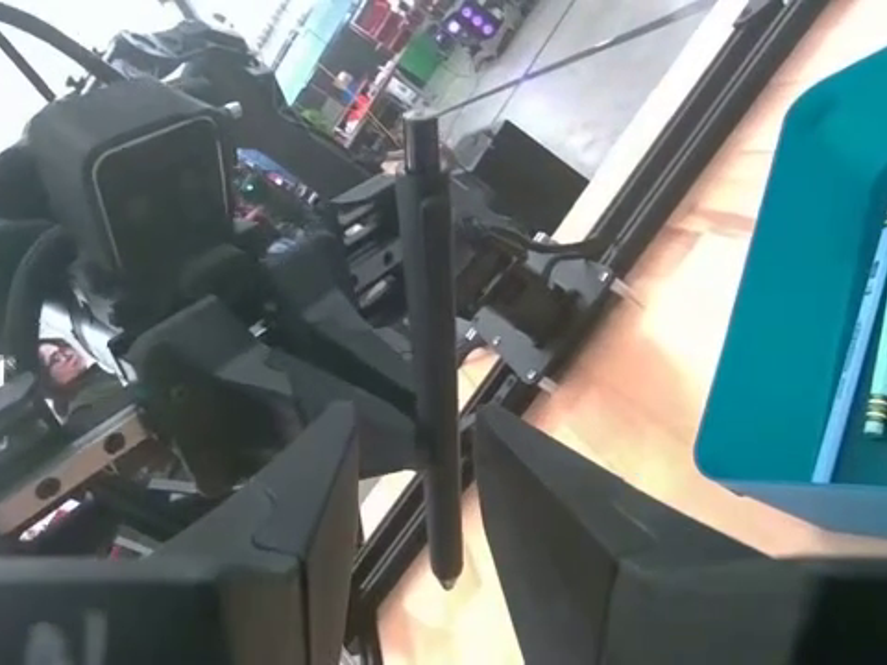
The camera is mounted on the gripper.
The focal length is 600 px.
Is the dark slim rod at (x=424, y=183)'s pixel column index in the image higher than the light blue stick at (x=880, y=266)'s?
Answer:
no
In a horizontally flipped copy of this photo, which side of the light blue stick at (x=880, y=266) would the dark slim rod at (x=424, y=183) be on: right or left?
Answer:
right
